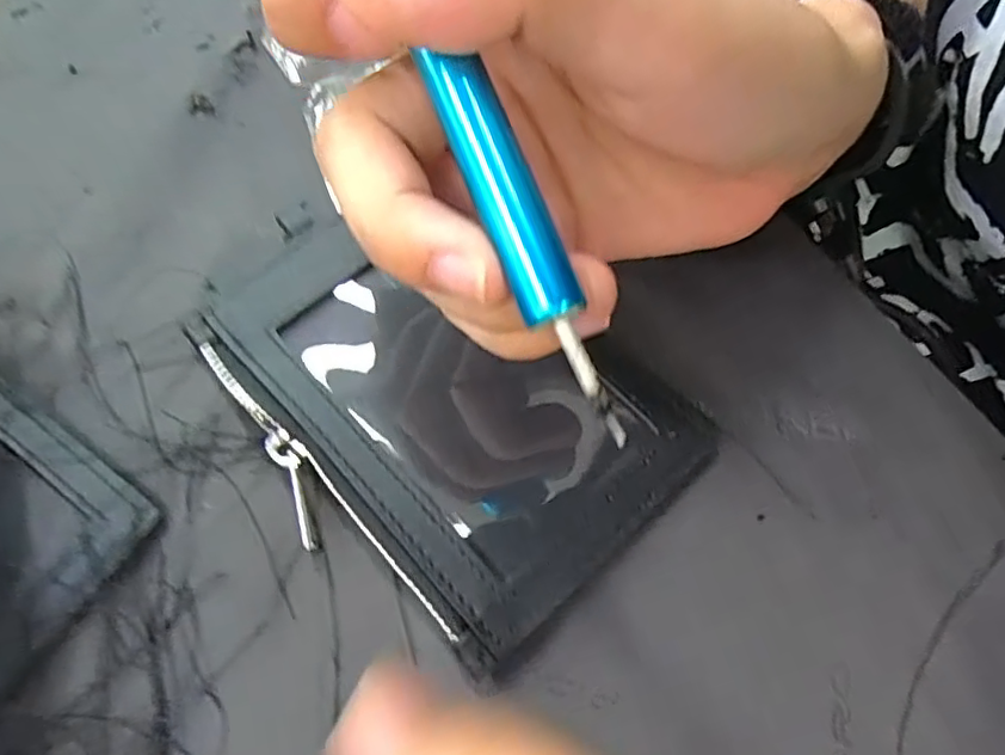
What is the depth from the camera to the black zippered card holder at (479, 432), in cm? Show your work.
Opposite edges: (289, 242), (612, 562)
True span across the line of sight: about 10.6 cm
Span in the image = sqrt((612 - 289)^2 + (562 - 242)^2) = 455 px
Focal length: about 690 px
Depth = focal length * true span / span in the image = 690 * 10.6 / 455 = 16.1 cm
